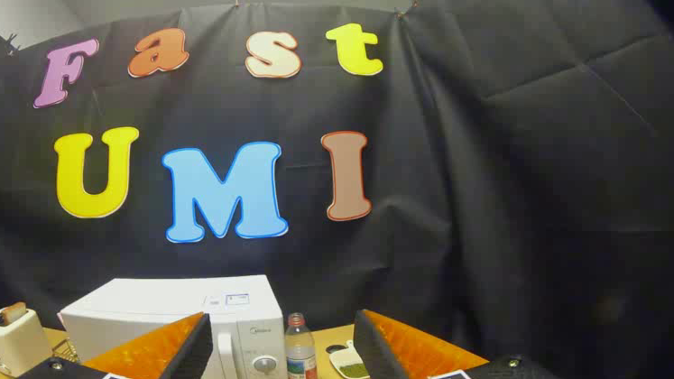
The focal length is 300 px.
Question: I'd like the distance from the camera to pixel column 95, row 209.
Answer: That's 66.1 centimeters.

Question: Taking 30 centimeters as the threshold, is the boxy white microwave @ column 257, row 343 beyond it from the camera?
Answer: Yes.

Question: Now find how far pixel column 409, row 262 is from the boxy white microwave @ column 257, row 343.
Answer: Somewhere around 57.3 centimeters.

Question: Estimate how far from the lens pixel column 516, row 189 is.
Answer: I'd say 64.4 centimeters.

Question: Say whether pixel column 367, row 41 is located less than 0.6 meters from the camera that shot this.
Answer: No.

